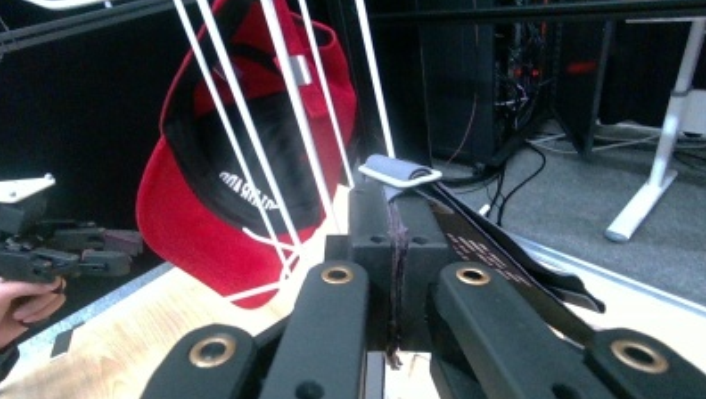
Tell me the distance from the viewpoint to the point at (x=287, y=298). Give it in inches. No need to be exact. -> About 21 in.
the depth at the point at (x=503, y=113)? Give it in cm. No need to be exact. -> About 174 cm.
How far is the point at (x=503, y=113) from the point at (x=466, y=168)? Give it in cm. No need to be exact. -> About 30 cm.
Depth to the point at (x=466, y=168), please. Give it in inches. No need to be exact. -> About 74 in.
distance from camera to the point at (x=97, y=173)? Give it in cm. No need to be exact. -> About 111 cm.
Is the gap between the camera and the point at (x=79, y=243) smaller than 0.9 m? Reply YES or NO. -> YES.
